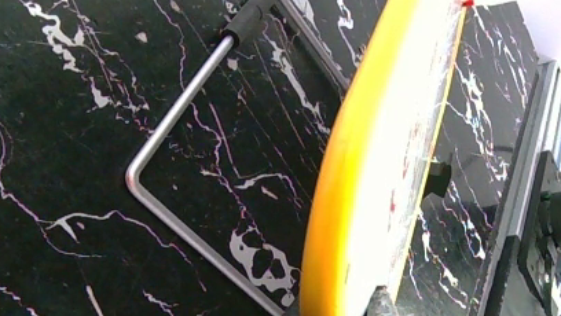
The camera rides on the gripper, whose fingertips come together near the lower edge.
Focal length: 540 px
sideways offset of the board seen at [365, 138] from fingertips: Right: 0.5 cm.
